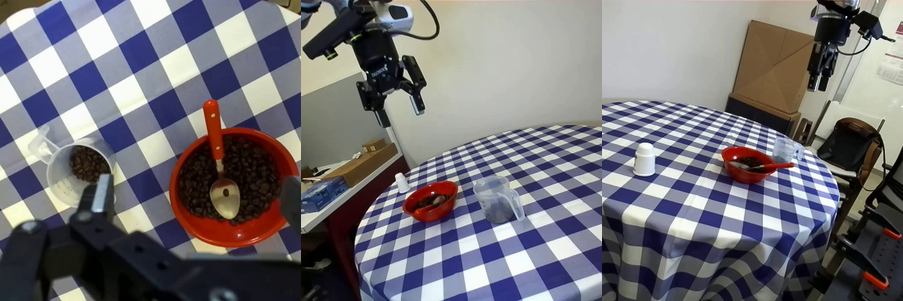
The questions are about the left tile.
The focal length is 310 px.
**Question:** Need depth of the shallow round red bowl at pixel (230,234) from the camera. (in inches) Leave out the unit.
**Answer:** 17.2

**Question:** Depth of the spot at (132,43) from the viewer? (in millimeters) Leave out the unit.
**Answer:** 417

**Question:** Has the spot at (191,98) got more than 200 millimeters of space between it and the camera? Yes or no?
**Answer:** Yes

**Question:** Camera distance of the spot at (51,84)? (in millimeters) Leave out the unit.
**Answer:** 435

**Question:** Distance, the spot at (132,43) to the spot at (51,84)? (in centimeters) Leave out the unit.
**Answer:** 12.9

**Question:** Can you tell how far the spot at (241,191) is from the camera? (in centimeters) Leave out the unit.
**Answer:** 43.7

